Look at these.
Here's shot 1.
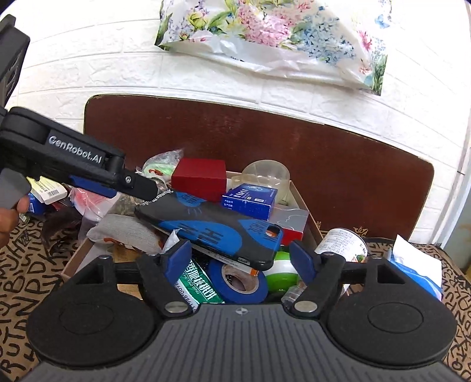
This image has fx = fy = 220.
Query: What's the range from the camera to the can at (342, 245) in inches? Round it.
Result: Approximately 7 inches.
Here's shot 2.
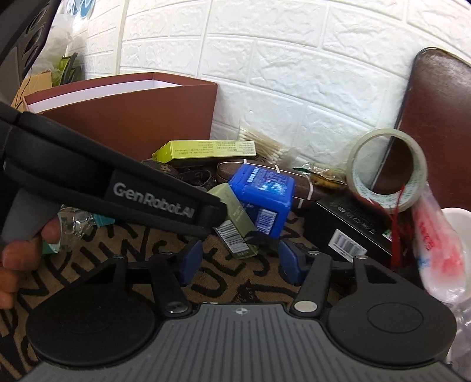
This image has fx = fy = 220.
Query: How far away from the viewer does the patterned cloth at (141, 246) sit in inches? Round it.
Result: Approximately 7 inches.
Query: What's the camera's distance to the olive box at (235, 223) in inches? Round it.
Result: Approximately 7 inches.
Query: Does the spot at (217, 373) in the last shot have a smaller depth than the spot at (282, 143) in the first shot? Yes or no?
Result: Yes.
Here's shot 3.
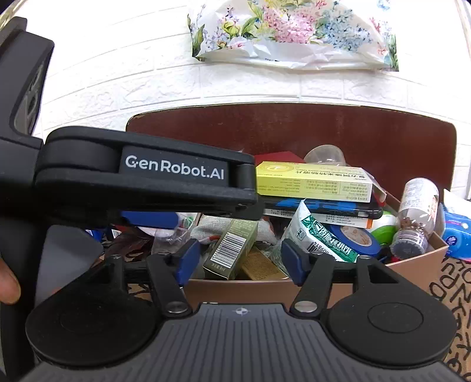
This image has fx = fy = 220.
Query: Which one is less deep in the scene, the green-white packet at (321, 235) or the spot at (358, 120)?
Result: The green-white packet at (321, 235).
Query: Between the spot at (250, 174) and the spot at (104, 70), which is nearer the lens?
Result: The spot at (250, 174).
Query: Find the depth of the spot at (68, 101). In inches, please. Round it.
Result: Approximately 16 inches.
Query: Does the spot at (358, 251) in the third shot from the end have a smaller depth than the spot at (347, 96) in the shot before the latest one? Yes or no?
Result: Yes.
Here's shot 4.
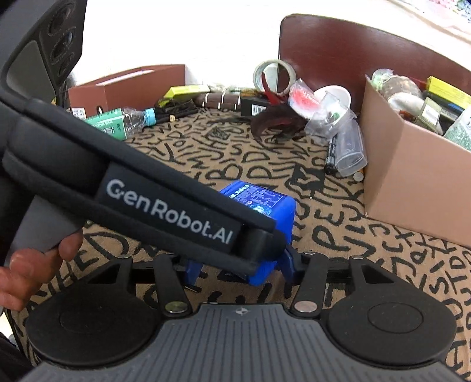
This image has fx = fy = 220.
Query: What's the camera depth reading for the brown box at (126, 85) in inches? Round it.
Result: Approximately 15 inches.
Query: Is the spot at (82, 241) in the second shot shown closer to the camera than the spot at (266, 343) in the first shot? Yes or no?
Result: No.
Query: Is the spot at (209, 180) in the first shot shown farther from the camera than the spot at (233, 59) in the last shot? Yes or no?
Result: No.
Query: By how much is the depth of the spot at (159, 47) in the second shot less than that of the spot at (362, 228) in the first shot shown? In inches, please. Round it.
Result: 4 inches.
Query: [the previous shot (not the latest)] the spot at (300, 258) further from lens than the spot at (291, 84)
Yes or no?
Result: No.
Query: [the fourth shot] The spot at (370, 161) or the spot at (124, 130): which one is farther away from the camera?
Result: The spot at (124, 130).
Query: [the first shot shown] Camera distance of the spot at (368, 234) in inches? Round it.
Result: Approximately 19 inches.
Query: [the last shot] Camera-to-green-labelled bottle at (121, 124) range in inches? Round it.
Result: Approximately 13 inches.
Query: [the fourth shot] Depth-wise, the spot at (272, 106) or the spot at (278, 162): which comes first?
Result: The spot at (278, 162).
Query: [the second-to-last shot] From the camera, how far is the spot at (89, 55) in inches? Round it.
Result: Approximately 15 inches.
